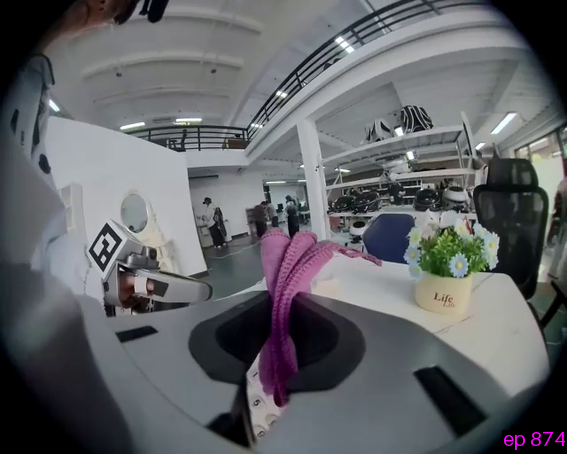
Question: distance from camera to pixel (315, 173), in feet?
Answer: 6.5

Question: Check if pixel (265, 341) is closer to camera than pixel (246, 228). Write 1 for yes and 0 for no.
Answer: 1

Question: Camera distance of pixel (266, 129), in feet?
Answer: 8.5

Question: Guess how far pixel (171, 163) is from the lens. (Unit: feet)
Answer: 5.3

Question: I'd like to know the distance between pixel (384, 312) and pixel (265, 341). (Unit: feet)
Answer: 0.9

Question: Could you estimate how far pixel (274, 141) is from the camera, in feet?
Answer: 8.5

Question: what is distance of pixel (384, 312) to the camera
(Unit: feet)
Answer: 0.7

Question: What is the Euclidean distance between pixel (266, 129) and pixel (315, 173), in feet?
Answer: 5.5

